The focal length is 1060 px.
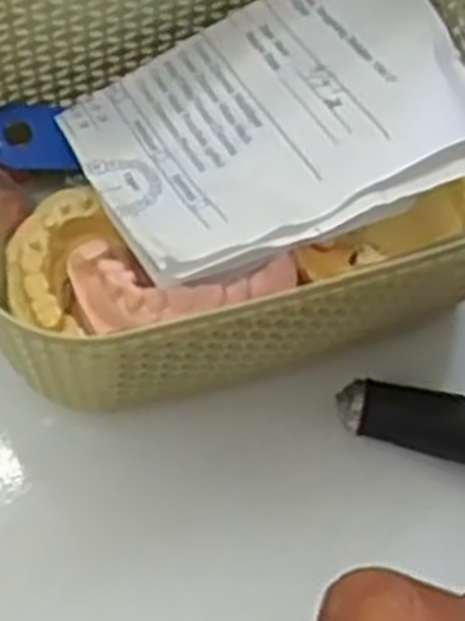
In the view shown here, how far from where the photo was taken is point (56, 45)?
0.321 m

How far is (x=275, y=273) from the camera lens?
0.296m

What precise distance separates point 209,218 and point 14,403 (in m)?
0.082

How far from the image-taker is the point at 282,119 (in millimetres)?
299

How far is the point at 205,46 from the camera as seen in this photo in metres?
0.321

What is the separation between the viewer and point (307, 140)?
0.293m

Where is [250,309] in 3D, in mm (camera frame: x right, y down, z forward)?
(4, 0, 255)

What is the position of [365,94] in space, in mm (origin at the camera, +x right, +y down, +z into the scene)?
(36, -59, 296)

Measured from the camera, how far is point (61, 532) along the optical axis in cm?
29.9

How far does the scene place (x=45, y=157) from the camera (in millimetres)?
334

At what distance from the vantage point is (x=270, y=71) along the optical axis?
12.16 inches

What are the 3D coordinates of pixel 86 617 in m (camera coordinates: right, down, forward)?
(-0.041, 0.085, 0.293)

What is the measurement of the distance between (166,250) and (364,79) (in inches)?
3.07

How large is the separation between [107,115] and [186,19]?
0.139 feet

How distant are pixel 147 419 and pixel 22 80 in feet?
0.373

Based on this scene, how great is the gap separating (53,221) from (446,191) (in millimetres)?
118

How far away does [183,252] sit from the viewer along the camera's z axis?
269 mm

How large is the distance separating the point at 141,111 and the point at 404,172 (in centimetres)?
8.2
